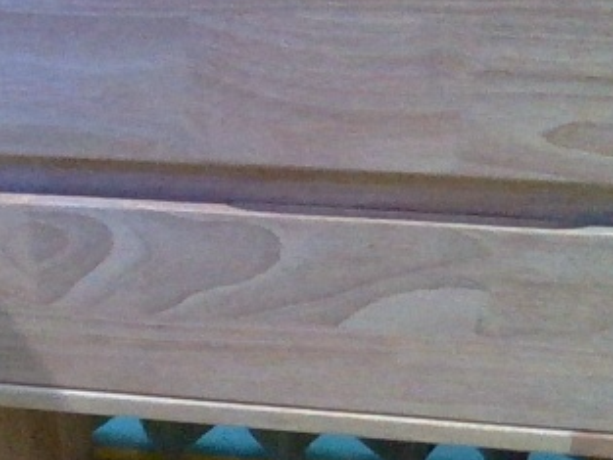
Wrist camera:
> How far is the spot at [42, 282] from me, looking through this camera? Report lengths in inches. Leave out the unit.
17.9
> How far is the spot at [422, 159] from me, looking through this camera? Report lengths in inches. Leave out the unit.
16.3
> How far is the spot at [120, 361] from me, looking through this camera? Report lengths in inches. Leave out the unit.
18.8
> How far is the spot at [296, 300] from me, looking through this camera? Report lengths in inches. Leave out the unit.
17.9
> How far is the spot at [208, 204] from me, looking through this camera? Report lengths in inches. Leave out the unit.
17.1
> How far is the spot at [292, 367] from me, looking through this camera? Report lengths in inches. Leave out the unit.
18.8
